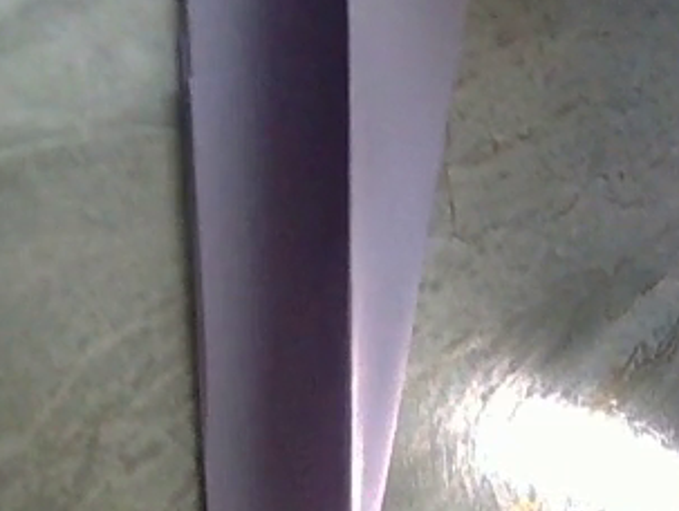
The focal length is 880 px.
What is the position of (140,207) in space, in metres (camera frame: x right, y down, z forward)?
(-0.017, -0.004, 0.074)

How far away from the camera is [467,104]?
109mm

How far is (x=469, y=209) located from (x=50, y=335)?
0.062 m

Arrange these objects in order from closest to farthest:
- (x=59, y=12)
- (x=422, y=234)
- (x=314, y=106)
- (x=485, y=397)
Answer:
(x=59, y=12)
(x=314, y=106)
(x=422, y=234)
(x=485, y=397)

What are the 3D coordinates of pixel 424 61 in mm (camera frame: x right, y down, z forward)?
(9, -22, 100)

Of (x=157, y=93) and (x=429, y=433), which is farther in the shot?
(x=429, y=433)

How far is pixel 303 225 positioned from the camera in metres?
0.089

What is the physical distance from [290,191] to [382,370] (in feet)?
0.105

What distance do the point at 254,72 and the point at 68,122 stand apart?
0.019 meters

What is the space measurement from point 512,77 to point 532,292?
3.6 centimetres

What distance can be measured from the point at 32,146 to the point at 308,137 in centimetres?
2.9

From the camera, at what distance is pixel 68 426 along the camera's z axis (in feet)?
0.242

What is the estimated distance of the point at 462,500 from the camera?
13.6 cm

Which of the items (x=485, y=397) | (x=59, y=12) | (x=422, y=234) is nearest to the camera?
(x=59, y=12)

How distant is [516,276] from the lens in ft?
0.431

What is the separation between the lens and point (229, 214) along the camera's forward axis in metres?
0.082

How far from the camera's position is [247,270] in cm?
8.5

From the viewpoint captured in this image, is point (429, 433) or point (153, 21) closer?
point (153, 21)

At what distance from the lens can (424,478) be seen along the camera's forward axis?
0.125 m

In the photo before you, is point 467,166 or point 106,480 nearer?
point 106,480

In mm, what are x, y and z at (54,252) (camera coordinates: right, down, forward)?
(-22, 0, 69)

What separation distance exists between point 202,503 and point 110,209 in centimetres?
3.4

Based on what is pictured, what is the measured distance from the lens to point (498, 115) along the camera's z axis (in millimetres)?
116
